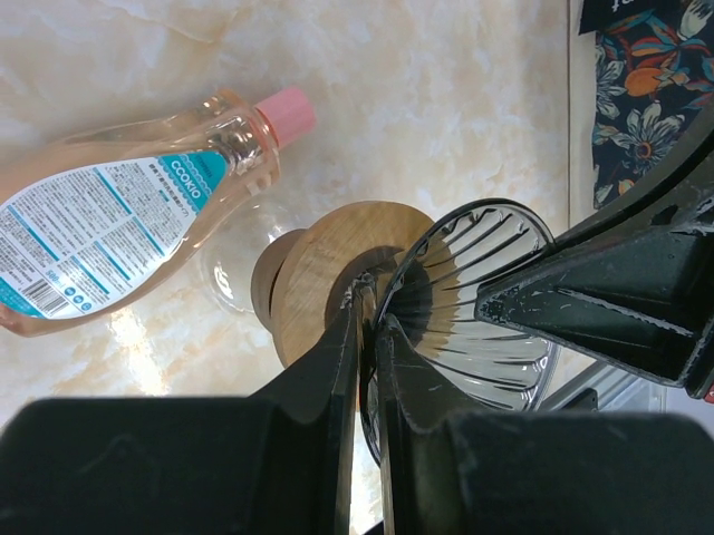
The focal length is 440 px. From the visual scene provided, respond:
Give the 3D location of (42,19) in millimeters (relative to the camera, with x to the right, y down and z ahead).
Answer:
(-168, -131, 228)

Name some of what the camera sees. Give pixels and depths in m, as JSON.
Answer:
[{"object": "peach-coloured plastic bottle", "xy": [124, 212], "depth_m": 0.220}]

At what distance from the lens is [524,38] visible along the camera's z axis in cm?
41.4

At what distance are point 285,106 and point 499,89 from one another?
23.8cm

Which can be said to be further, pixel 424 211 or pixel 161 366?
pixel 424 211

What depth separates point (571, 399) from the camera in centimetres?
58.2

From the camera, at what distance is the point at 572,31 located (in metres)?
0.439

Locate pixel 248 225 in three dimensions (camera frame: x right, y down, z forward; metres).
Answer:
(-0.081, -0.030, 0.309)

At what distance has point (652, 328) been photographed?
0.168 meters

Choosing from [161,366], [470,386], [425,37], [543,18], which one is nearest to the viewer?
[470,386]

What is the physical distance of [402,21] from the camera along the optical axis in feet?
1.117

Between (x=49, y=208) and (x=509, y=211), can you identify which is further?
(x=49, y=208)

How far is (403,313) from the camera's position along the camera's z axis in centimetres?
20.7

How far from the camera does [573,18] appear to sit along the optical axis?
1.429 feet

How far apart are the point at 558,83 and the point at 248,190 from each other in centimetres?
36.3

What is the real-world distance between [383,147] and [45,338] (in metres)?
0.267

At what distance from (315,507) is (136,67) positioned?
275 mm

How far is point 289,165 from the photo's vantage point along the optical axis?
12.44 inches
